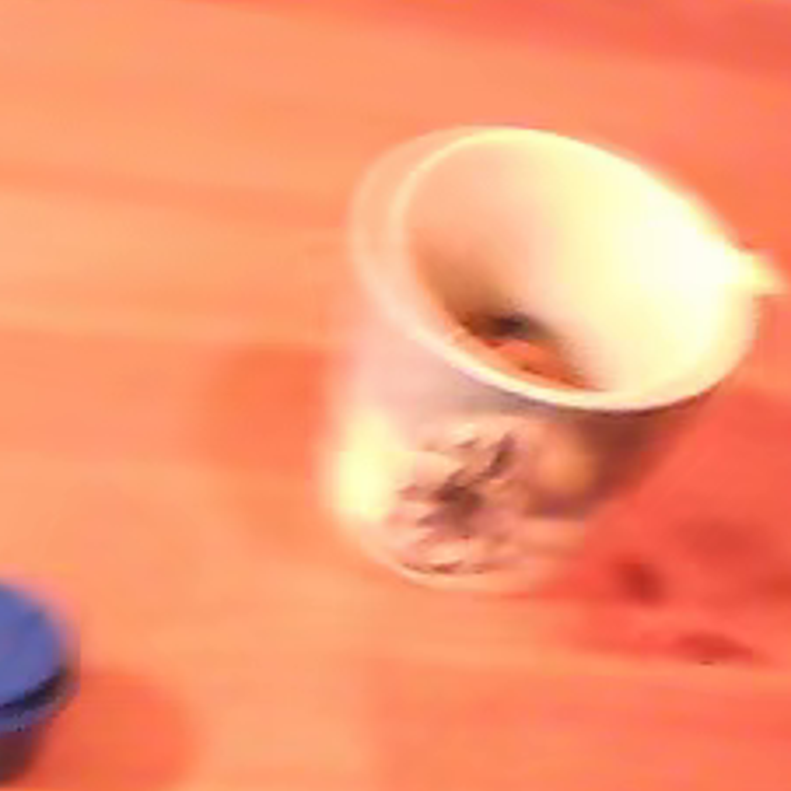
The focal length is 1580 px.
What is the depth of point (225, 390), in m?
0.41
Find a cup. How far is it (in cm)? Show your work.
Location: (551, 302)
Edge pixels: (337, 521), (639, 166)
Span in the image = √((639 - 337)² + (521 - 166)²) = 466 px
Physical span ≈ 11.0 cm
Distance from the camera = focal length · physical span / span in the image = 1580 · 11.0 / 466 = 37.3 cm
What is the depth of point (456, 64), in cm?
50.6
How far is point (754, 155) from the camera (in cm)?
51.0
